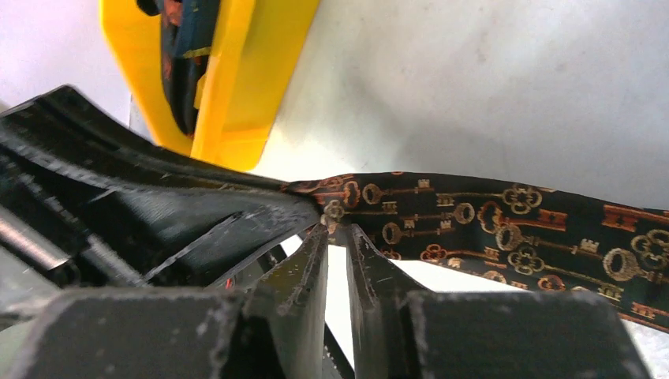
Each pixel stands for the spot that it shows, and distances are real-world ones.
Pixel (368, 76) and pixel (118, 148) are 13 cm apart.
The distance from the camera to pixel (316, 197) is 16 cm.
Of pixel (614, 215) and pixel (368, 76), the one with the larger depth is pixel (368, 76).
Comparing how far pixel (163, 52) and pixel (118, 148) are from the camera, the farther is pixel (163, 52).
